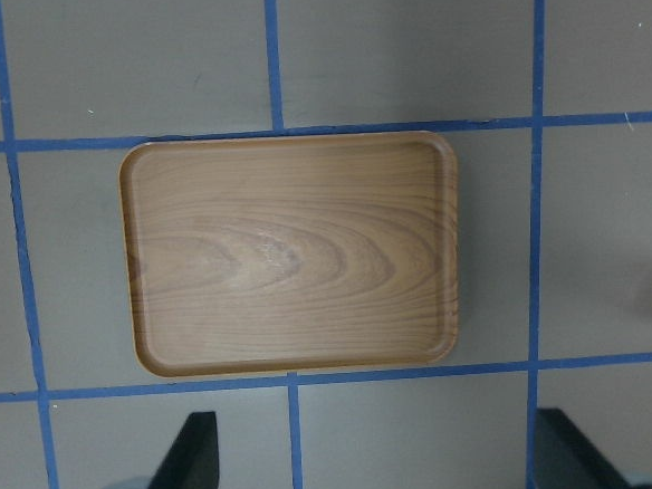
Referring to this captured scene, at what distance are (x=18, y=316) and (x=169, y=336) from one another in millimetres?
142

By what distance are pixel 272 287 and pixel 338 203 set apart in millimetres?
102

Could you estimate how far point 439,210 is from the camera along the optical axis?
48.9 cm

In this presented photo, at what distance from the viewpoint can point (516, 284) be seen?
506 millimetres

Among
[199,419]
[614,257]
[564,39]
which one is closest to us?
[199,419]

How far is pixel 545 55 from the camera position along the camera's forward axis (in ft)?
1.552

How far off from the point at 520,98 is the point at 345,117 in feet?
0.540

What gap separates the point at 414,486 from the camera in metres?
0.536

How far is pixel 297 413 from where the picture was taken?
519 millimetres

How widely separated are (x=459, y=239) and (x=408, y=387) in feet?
0.514

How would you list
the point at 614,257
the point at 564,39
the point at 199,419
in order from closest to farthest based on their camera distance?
the point at 199,419, the point at 564,39, the point at 614,257

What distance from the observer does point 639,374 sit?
52.6 cm

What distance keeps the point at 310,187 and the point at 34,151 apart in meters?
0.253

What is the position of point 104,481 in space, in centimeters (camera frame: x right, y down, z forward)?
(-22.2, 23.8, 52.3)

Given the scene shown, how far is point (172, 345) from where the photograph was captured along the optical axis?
0.501m

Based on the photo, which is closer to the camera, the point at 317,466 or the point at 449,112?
the point at 449,112

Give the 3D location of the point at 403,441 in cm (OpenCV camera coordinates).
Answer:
(7.9, 20.0, 52.8)

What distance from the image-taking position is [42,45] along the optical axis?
456 mm

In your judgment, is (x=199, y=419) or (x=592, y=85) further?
(x=592, y=85)

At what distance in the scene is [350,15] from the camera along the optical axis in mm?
462

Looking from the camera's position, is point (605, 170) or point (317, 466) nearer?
point (605, 170)

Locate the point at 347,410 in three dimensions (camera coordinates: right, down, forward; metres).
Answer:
(0.022, 0.166, 0.520)

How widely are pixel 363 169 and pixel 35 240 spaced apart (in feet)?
1.022
